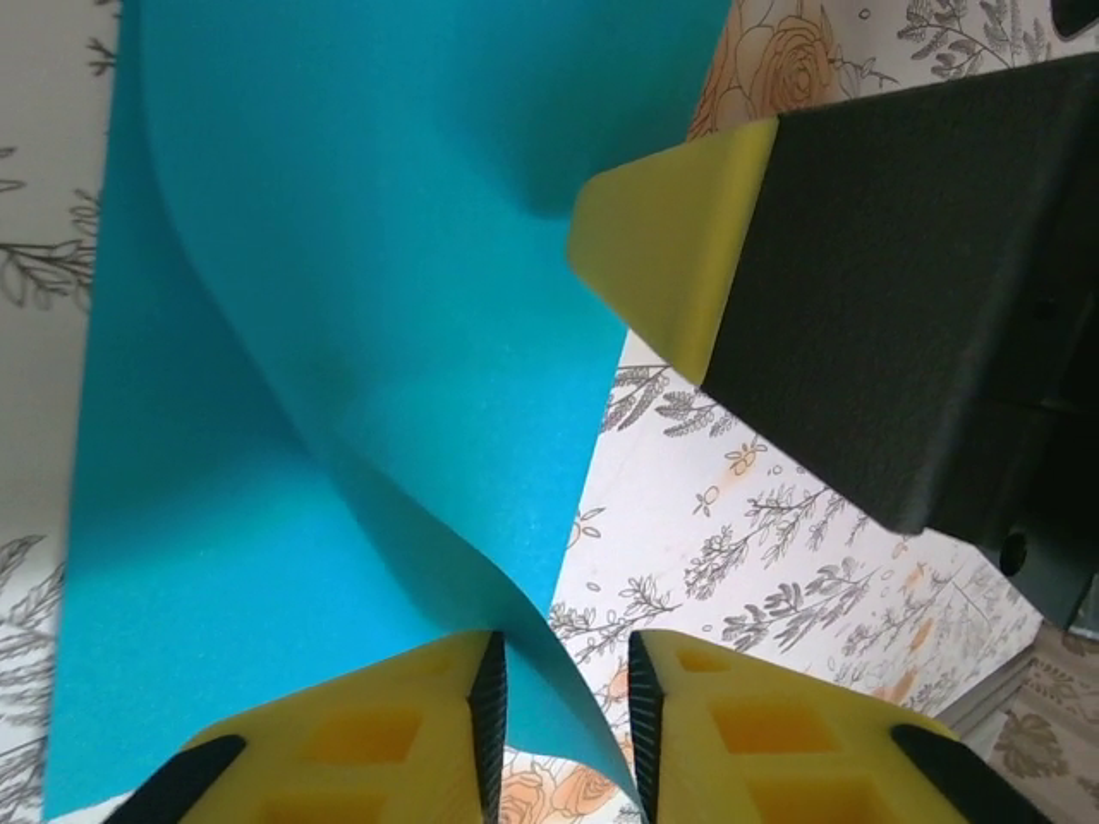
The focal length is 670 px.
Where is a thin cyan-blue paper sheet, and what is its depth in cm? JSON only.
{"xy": [352, 356], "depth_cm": 10.9}
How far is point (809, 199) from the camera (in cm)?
7.9
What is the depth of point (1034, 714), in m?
0.628
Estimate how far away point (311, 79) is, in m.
0.091
